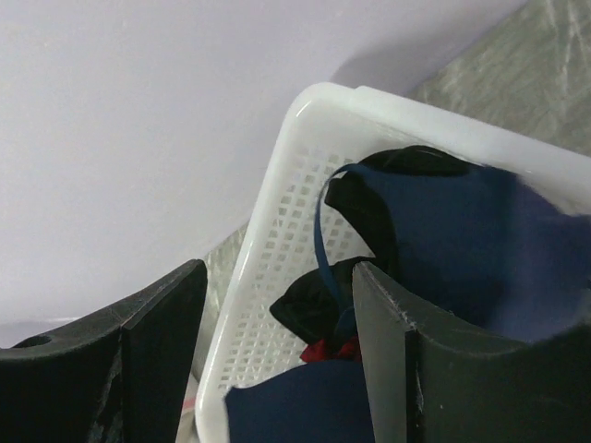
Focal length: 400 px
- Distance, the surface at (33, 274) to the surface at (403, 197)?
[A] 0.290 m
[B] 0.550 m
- B
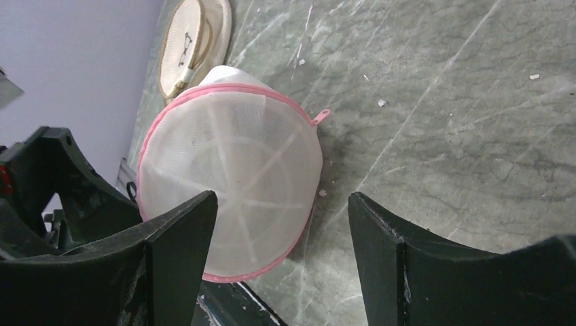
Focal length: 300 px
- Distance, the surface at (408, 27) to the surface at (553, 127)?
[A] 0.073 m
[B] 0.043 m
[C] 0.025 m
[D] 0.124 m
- D
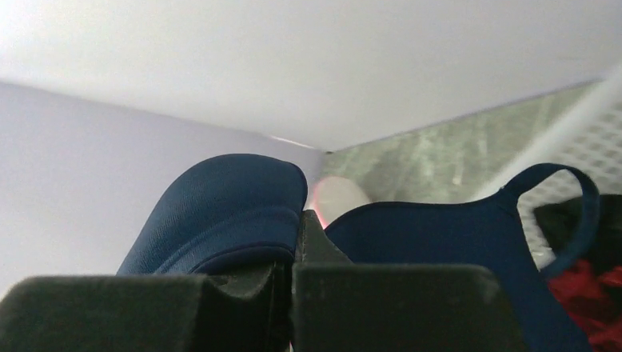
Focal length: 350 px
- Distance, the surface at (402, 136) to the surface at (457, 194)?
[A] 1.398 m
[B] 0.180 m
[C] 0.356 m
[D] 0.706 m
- B
